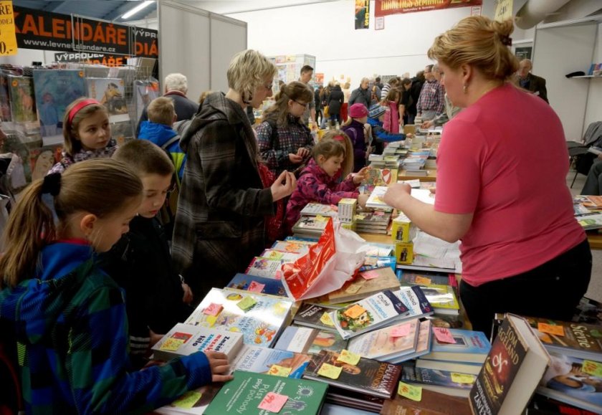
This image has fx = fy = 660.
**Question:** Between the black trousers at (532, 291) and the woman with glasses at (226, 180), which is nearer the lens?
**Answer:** black trousers

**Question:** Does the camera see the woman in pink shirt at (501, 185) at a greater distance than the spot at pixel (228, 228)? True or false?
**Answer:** False.

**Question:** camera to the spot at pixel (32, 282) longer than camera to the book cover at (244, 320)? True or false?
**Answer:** False.

